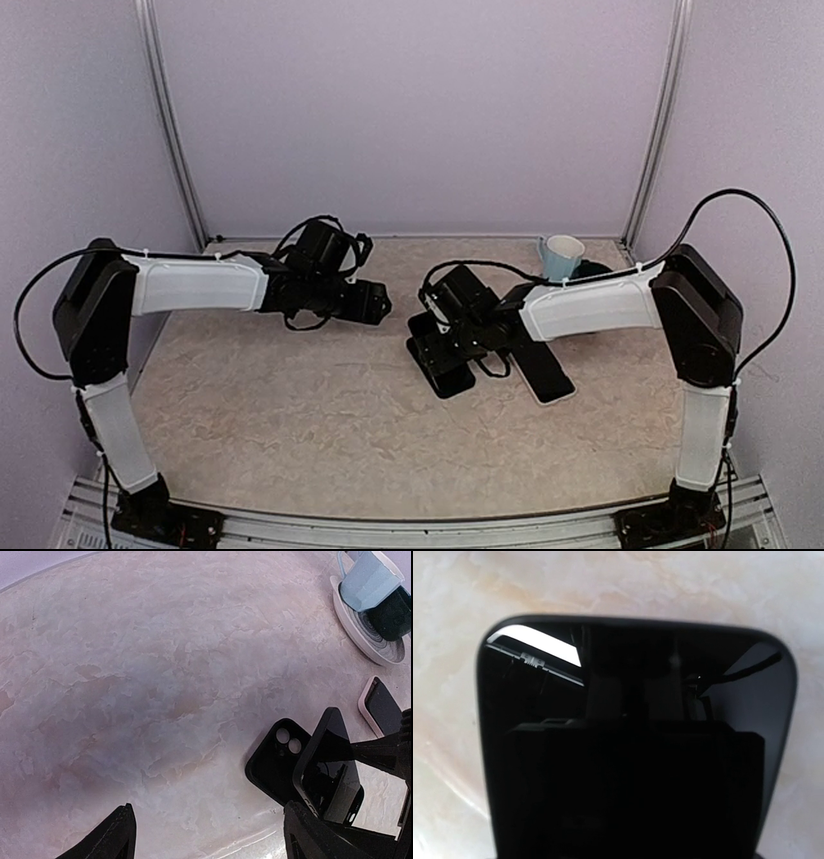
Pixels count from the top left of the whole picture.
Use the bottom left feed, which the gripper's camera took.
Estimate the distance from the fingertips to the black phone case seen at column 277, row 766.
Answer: ~0.133 metres
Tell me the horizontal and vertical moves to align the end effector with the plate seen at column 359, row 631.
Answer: 0.256 metres to the right; 0.064 metres up
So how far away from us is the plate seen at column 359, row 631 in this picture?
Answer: ~0.303 metres
